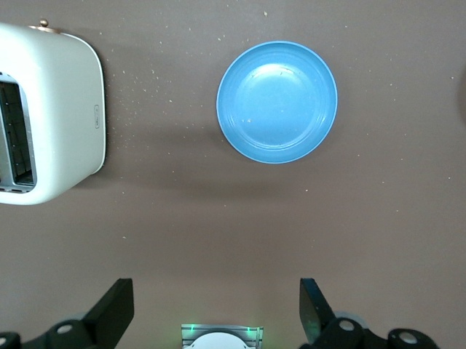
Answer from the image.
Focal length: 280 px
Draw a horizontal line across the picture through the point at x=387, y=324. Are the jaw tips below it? No.
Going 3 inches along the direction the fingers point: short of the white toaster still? yes
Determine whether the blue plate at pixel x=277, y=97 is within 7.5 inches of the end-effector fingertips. no
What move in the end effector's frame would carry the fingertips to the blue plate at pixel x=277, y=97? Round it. In gripper coordinates, the offset from the fingertips to the blue plate at pixel x=277, y=97 is 3 inches to the right, 7 inches up and 13 inches forward.
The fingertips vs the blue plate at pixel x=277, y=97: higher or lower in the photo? The fingertips are lower in the photo.
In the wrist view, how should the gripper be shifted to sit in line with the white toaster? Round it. Just 8 inches to the left and 5 inches up.
